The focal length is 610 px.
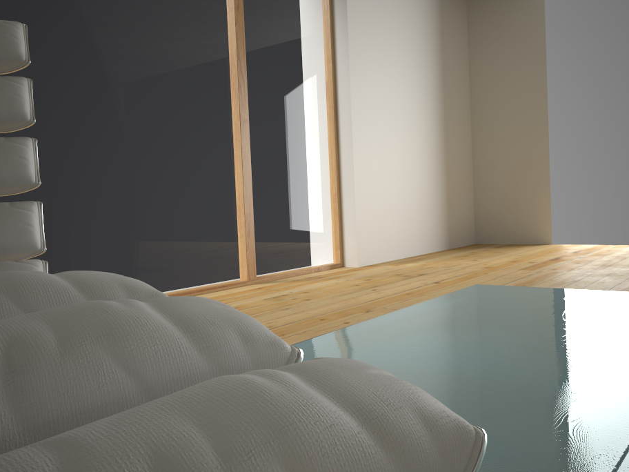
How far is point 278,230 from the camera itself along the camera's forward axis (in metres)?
3.97

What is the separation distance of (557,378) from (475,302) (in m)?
1.18

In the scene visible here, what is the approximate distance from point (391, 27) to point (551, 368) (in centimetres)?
372

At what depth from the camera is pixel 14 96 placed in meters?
1.40

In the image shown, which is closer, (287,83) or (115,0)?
(115,0)

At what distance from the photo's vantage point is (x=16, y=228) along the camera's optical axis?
1.31 metres

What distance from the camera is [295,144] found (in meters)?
4.12

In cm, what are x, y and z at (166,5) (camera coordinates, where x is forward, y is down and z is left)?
(325, -124, 80)

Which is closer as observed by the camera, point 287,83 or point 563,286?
point 563,286

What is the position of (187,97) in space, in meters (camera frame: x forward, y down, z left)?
(3.37, -0.77, 0.71)

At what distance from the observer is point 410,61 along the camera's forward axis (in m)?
5.07

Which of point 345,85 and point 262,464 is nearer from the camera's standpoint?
point 262,464

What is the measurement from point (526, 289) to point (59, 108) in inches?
95.0

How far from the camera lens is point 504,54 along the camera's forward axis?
579 centimetres

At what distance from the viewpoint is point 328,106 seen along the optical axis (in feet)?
14.5

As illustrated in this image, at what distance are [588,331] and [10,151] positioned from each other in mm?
1871

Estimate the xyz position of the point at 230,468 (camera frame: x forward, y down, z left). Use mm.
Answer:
(257, 97, 35)

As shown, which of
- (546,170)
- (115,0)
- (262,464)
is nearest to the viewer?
(262,464)

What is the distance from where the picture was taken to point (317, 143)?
170 inches

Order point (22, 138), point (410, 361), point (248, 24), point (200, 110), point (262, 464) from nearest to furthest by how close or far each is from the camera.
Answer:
point (262, 464)
point (22, 138)
point (410, 361)
point (200, 110)
point (248, 24)

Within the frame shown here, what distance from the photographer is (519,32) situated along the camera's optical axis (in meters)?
5.69

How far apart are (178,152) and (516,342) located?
208cm

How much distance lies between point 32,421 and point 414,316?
2.27m
